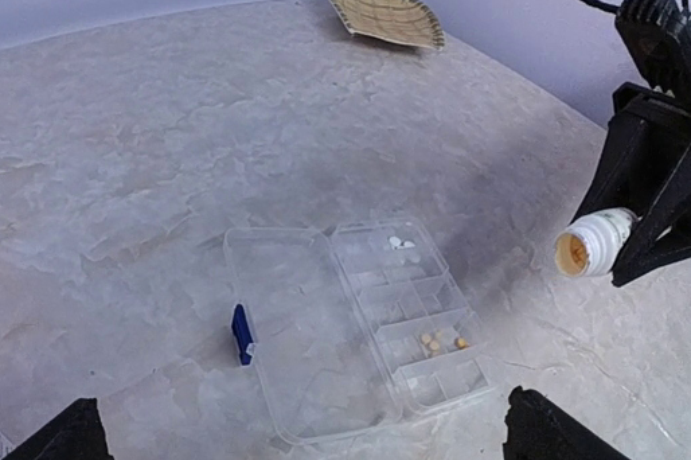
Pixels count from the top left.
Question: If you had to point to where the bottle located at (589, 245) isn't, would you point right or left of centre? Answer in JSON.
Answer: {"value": "left"}

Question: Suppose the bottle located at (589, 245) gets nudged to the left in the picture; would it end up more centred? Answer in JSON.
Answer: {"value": "yes"}

